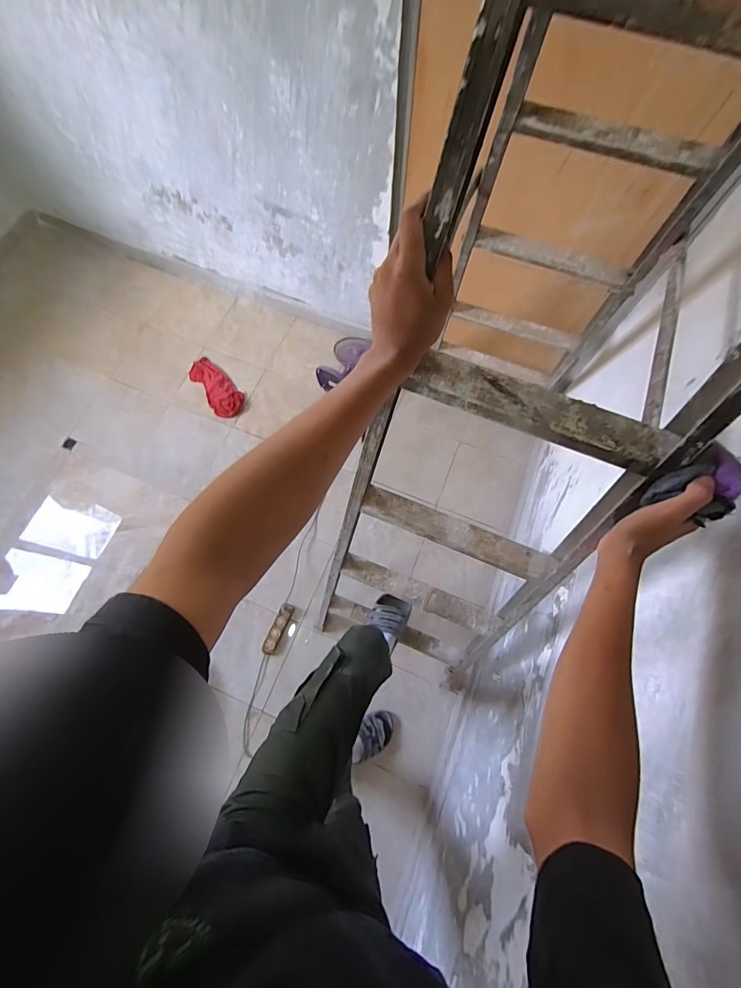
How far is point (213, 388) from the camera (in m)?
1.629
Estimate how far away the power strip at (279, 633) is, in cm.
135.9
